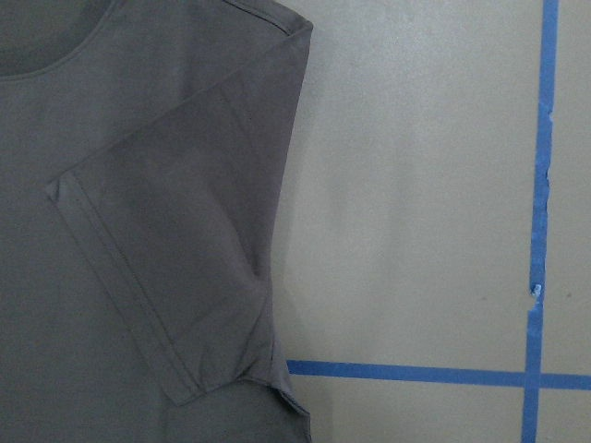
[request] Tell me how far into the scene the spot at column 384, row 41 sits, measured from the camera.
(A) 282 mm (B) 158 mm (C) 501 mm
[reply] A
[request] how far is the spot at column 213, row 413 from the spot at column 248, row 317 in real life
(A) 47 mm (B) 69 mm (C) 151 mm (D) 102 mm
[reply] B
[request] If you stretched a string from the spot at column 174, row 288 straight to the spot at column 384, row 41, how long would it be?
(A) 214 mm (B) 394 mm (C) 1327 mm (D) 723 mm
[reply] A
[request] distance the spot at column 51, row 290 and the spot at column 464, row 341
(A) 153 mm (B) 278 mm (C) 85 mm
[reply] B
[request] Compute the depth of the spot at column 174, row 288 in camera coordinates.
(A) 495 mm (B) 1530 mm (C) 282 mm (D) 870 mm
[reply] C
